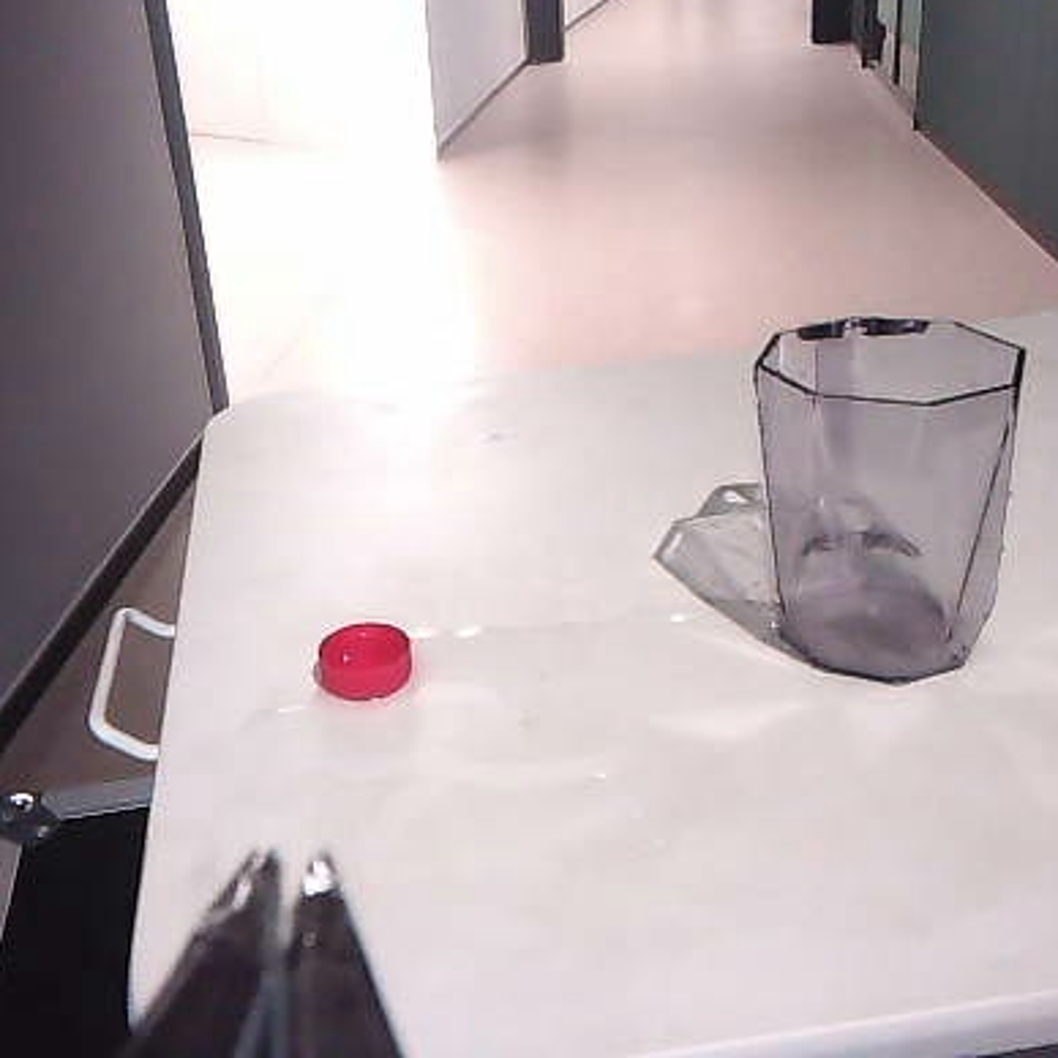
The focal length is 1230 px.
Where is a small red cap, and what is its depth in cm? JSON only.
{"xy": [369, 663], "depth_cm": 44.1}
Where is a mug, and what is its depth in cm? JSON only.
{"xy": [882, 497], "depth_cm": 38.7}
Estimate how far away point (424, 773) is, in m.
0.398
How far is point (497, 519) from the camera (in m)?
0.558
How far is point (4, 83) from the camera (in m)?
1.698
